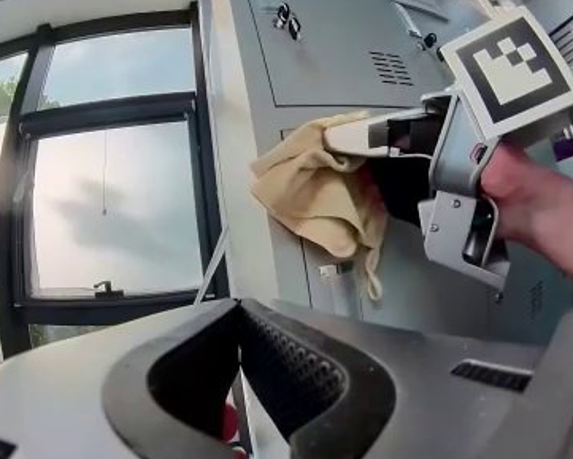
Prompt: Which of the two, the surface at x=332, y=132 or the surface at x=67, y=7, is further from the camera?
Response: Of the surface at x=332, y=132 and the surface at x=67, y=7, the more distant from the viewpoint is the surface at x=67, y=7.

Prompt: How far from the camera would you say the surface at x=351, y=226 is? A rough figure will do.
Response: The surface at x=351, y=226 sits 23 cm from the camera.

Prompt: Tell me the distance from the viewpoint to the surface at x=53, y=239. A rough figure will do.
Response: The range from the camera to the surface at x=53, y=239 is 70 cm.

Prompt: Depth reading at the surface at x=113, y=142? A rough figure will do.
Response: From the viewpoint of this photo, the surface at x=113, y=142 is 78 cm away.

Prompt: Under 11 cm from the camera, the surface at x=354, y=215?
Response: no

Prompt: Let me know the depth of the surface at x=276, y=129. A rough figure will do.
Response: From where the picture was taken, the surface at x=276, y=129 is about 24 cm away.

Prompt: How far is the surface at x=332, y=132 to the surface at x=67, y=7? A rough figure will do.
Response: In the real scene, the surface at x=332, y=132 and the surface at x=67, y=7 are separated by 162 cm, point to point.

